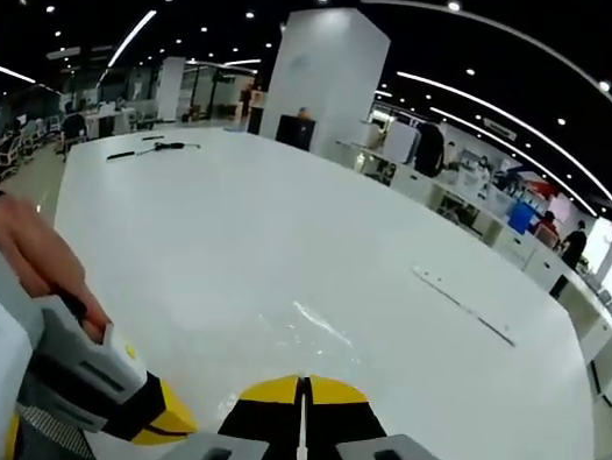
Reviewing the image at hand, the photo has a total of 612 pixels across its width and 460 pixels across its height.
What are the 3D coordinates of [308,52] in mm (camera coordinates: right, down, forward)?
(38, -1920, 2144)

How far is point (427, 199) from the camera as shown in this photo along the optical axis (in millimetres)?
2107

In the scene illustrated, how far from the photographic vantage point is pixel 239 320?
0.269 metres

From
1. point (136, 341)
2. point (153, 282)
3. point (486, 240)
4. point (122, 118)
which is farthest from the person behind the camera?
point (122, 118)

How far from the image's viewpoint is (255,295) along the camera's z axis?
0.313m

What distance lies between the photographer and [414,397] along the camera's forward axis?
21.7cm

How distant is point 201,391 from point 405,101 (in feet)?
19.752

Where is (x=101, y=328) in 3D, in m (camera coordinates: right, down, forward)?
(-0.101, 0.046, 0.082)

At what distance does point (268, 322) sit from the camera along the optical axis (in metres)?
0.279

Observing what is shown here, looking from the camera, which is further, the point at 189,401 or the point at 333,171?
the point at 333,171

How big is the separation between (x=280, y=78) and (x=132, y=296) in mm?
2868

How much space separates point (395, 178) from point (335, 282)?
201.5 centimetres

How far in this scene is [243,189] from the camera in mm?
632

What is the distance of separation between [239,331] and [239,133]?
1.483m

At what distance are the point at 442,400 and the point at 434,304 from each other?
7.89 inches

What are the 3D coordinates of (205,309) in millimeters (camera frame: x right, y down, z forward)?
(-122, 94, 268)

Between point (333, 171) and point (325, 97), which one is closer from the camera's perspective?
point (333, 171)

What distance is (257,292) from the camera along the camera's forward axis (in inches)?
12.52

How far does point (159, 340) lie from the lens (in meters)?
0.210

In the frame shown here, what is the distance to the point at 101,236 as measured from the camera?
31.9 cm

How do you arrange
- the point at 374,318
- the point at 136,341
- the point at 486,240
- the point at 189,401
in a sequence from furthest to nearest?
the point at 486,240
the point at 374,318
the point at 136,341
the point at 189,401

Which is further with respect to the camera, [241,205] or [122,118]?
[122,118]

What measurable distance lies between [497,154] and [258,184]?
6412 millimetres
